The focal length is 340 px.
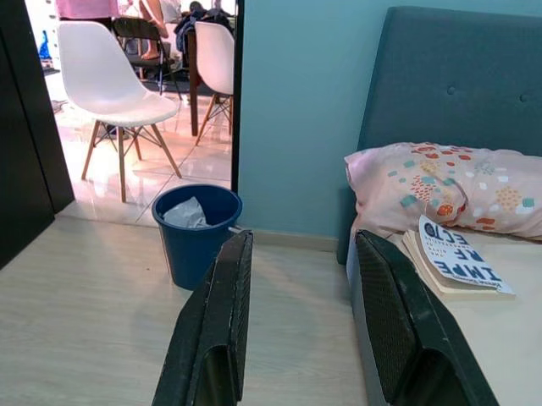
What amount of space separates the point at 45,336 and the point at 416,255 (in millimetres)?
998

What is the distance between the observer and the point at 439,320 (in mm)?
74

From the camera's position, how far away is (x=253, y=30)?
3.399ft

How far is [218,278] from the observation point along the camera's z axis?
84 mm

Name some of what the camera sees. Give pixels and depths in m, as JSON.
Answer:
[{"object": "book", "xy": [457, 265], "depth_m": 0.692}]

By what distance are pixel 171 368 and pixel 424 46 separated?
3.664ft

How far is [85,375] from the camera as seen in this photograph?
34.34 inches

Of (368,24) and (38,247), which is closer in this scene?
(368,24)

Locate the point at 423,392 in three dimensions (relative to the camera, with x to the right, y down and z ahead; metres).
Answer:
(0.032, 0.041, 0.072)

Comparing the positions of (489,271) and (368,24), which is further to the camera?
(368,24)

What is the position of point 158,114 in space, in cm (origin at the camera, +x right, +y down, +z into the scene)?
(-49.9, -37.9, 151.0)

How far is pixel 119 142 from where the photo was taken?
4.930 feet

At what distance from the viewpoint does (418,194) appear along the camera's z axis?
80.1 cm

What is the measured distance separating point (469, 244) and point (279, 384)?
583mm

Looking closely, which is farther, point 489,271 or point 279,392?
point 279,392

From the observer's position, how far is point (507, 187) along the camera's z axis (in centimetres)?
77.7

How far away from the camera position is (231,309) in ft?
0.25

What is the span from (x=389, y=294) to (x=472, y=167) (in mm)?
879
